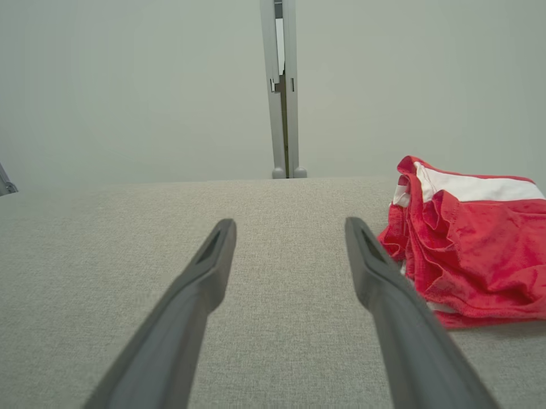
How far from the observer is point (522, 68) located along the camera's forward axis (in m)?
0.679

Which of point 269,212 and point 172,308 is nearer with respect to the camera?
point 172,308

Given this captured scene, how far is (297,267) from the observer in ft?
0.991

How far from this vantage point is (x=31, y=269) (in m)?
0.334

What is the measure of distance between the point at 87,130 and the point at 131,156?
0.155 metres

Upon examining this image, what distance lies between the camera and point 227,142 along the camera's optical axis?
2.865ft

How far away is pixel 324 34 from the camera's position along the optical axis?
27.75 inches

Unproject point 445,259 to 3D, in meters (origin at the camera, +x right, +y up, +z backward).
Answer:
(0.141, -0.045, -0.226)

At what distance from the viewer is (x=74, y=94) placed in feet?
2.740

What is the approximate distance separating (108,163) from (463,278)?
102.8cm

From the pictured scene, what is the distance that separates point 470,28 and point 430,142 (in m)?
0.294

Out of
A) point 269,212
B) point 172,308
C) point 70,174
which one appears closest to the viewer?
point 172,308

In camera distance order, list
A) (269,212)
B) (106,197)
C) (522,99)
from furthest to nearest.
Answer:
(522,99), (106,197), (269,212)

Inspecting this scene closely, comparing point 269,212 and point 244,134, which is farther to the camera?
point 244,134

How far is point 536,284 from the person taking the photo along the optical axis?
0.690 feet

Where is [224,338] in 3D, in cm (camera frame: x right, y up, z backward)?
(-4.2, -11.5, -24.1)

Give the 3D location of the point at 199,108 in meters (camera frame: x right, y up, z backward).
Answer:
(-0.219, 0.283, -0.828)

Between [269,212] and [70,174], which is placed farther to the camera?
[70,174]

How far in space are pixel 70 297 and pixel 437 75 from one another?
0.888 meters

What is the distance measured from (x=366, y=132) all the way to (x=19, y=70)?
105.0 centimetres

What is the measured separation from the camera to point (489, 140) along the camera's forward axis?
30.59 inches

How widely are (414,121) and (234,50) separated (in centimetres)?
53.8

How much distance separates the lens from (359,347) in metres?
0.225
